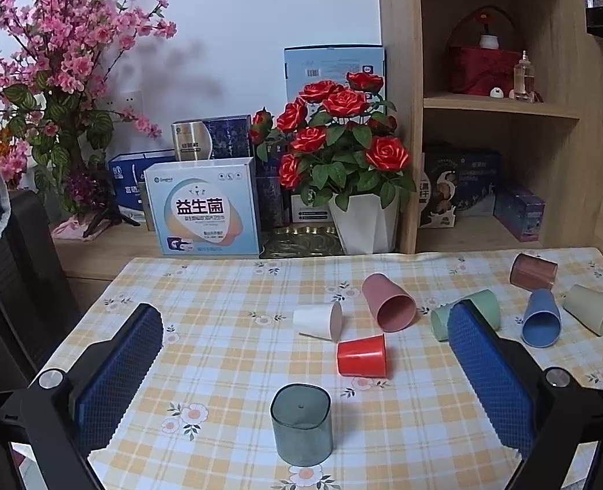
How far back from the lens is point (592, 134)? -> ~600 mm
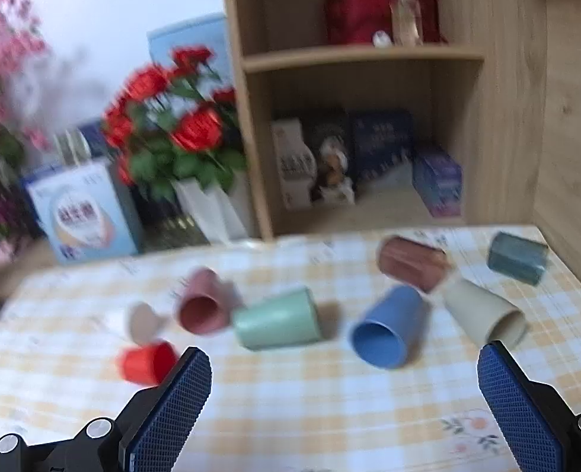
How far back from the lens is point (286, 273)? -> ~634 mm
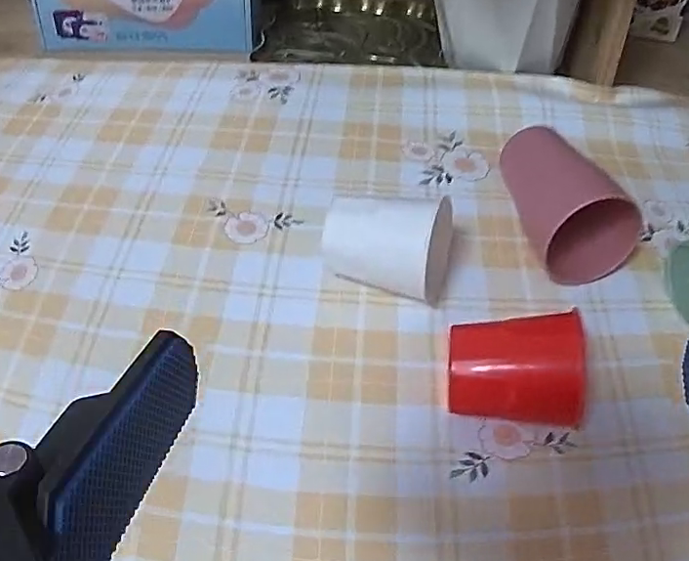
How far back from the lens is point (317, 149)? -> ~468 mm
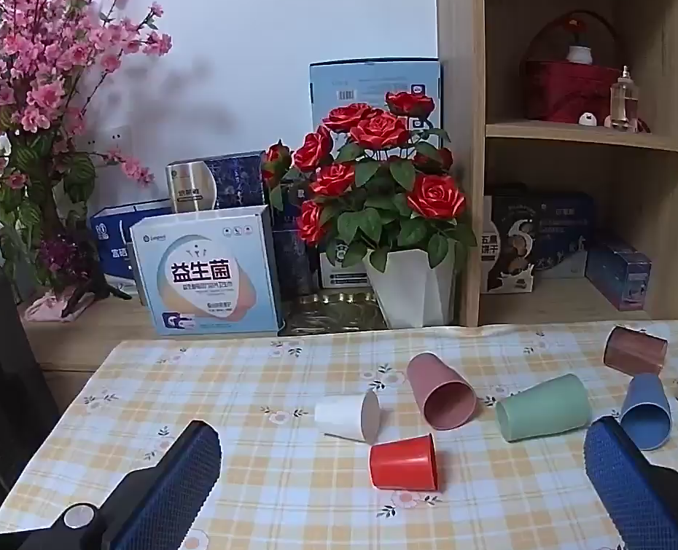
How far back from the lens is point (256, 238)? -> ~802 mm
